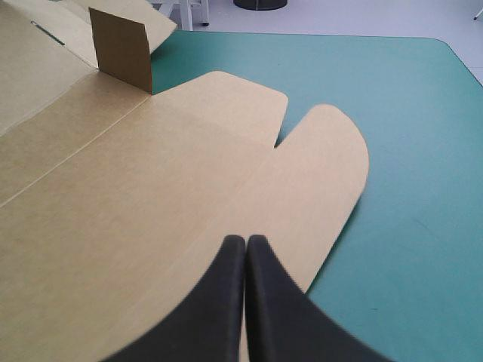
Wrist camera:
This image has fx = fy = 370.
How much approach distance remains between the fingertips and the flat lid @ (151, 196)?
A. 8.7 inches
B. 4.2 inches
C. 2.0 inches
A.

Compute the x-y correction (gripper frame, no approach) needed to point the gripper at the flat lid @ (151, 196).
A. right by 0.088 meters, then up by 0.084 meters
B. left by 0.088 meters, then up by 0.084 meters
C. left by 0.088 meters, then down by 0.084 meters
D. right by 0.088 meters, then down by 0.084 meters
C.

